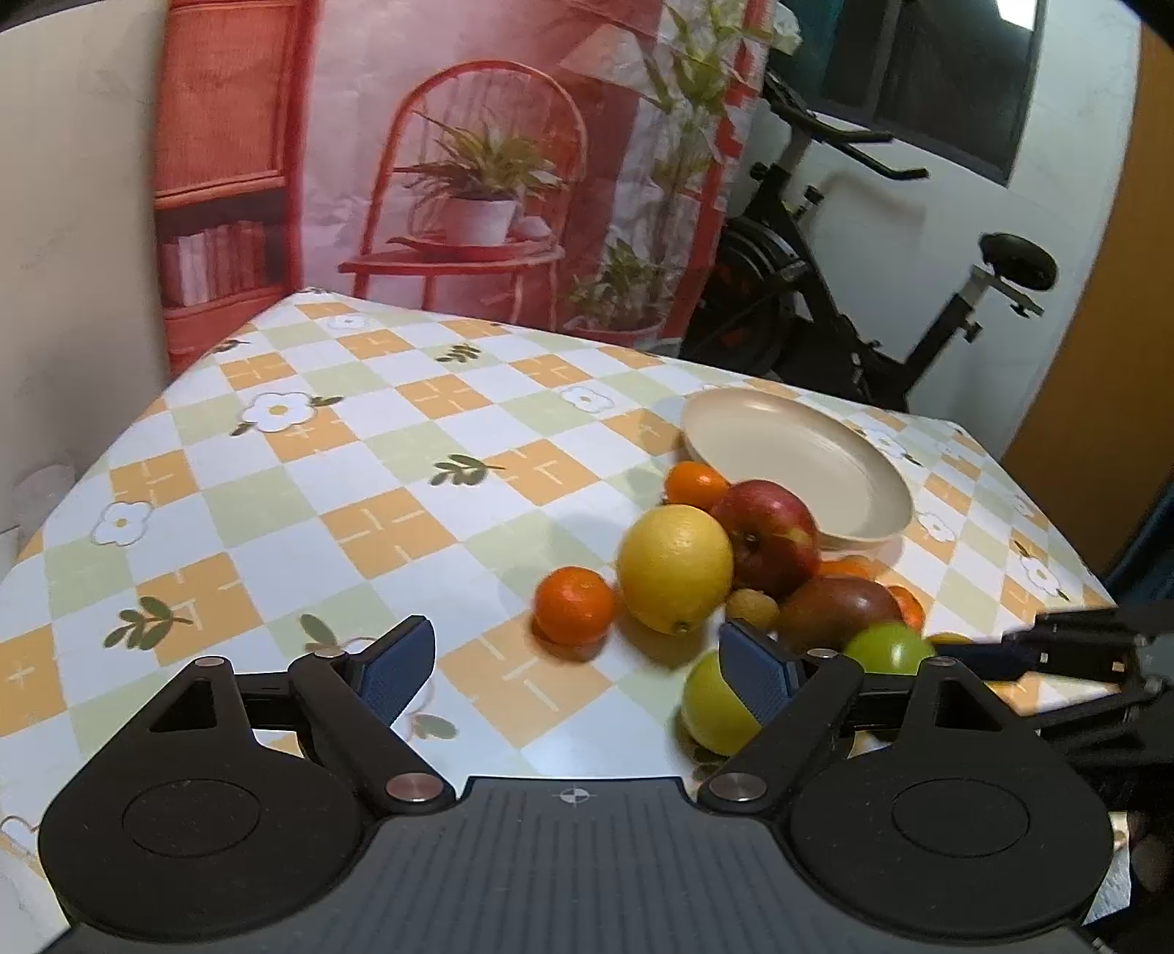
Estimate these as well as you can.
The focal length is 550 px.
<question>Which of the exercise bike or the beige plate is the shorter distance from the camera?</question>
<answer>the beige plate</answer>
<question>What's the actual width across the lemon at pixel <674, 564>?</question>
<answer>approximately 5.8 cm</answer>
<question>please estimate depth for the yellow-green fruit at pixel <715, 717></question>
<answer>approximately 19.5 cm</answer>
